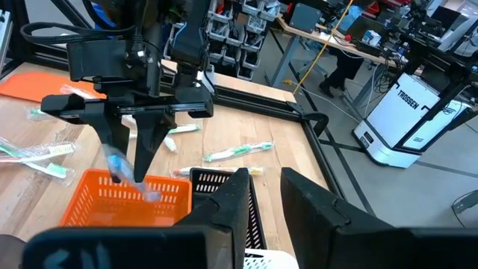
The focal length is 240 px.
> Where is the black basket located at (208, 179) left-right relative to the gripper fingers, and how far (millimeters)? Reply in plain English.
Measured sideways from the fingers, the position of the black basket located at (208, 179) is 67 millimeters to the left.
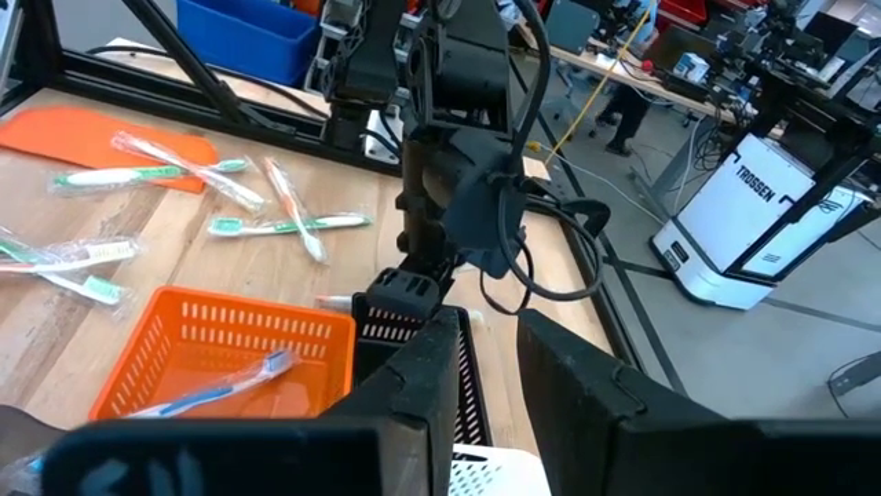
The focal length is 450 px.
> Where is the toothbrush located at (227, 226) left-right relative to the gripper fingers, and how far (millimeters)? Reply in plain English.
Measured sideways from the fingers, the position of the toothbrush located at (227, 226) is 239 millimeters to the left.
